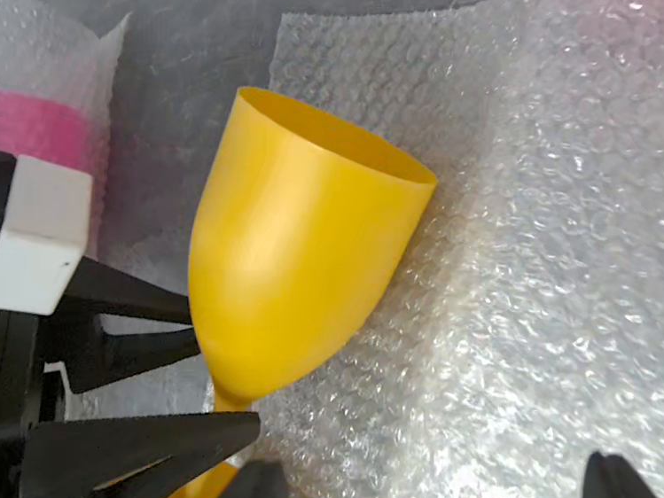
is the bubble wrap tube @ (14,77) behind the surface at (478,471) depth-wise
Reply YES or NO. YES
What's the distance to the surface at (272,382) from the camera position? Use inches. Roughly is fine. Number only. 10
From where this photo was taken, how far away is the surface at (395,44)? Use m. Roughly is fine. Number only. 0.28
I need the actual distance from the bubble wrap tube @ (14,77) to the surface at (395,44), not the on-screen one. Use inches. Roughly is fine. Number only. 10
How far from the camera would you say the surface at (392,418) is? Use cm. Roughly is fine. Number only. 25
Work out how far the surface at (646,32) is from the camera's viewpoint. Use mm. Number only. 192
